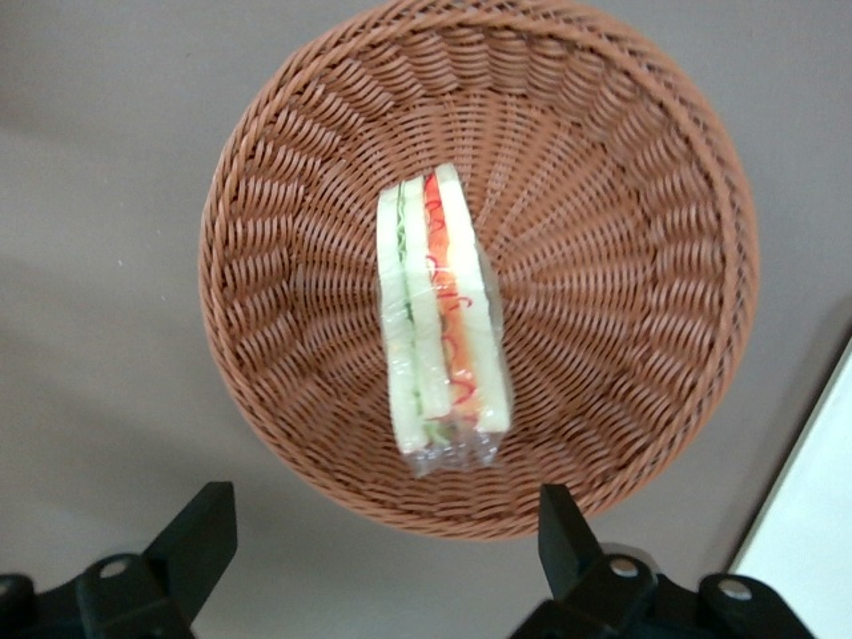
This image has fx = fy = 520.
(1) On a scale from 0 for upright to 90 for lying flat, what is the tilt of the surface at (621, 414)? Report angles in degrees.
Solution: 31
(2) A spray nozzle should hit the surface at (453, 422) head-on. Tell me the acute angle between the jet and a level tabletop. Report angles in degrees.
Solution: 78
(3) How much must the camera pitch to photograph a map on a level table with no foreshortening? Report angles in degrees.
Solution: 14
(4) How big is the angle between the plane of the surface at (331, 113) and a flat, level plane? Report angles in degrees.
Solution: 62
